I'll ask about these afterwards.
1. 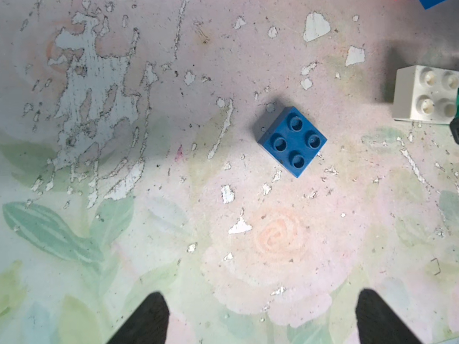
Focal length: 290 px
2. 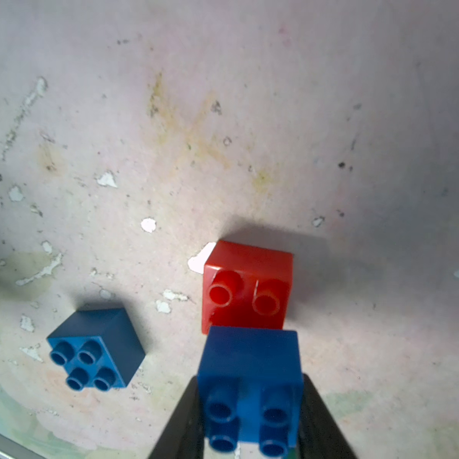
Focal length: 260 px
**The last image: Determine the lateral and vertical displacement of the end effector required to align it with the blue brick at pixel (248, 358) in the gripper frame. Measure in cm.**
Right: 0.1 centimetres, then up: 2.0 centimetres

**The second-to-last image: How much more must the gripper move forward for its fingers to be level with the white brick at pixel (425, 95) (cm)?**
11.3 centimetres

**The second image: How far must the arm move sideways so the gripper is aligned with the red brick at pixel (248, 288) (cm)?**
Right: 0.1 centimetres

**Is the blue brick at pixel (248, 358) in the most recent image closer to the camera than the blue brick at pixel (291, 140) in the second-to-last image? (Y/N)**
Y

